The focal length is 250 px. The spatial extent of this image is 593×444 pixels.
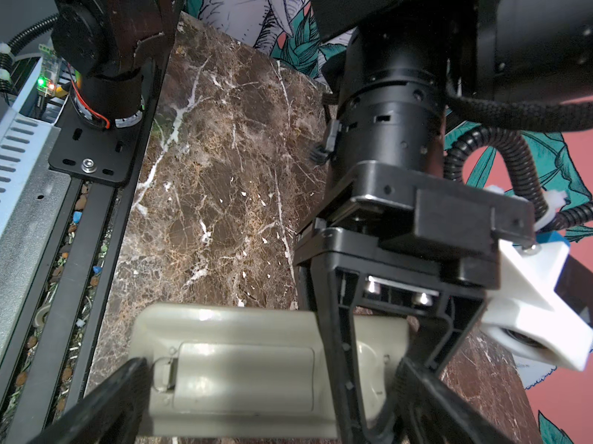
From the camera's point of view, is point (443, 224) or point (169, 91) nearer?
point (443, 224)

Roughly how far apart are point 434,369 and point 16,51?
0.46 meters

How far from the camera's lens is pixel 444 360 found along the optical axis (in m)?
0.10

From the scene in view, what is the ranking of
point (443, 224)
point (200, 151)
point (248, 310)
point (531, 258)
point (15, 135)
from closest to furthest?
point (443, 224) → point (248, 310) → point (531, 258) → point (15, 135) → point (200, 151)

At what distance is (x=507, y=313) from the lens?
0.14 m

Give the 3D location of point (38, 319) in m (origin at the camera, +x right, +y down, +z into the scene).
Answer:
(-0.220, 0.077, 0.187)

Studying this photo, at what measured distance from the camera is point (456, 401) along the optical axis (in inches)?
2.84

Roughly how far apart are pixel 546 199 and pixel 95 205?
35.6 cm

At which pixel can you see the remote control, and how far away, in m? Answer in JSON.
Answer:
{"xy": [225, 326], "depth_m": 0.101}

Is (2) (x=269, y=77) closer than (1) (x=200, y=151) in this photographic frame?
No

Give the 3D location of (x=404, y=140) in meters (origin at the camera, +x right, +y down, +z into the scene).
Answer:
(0.048, -0.034, 0.119)

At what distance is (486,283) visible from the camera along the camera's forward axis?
0.10 metres

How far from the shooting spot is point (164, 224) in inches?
10.68

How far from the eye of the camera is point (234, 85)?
42.5 centimetres

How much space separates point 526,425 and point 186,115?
74.5 cm

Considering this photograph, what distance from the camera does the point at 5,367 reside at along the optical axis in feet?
0.54

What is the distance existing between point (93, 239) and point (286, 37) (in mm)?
534

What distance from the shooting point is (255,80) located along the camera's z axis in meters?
0.46
